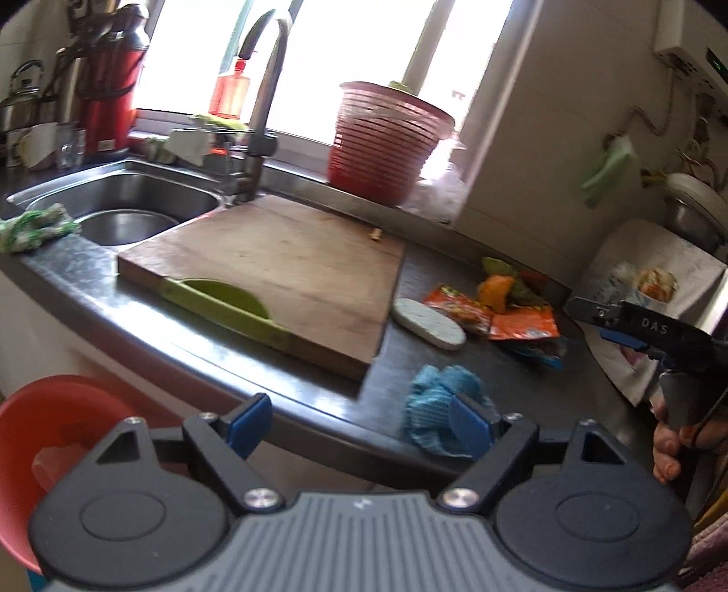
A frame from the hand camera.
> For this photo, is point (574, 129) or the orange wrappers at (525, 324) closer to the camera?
The orange wrappers at (525, 324) is nearer.
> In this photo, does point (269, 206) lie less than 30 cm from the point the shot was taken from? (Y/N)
N
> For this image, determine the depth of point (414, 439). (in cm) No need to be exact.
That's 23 cm.
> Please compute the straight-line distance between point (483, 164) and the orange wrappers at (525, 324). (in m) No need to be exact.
Just about 0.34 m.
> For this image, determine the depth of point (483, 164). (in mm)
Point (483, 164) sits about 577 mm away.
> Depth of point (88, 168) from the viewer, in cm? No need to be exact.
The depth is 50 cm.
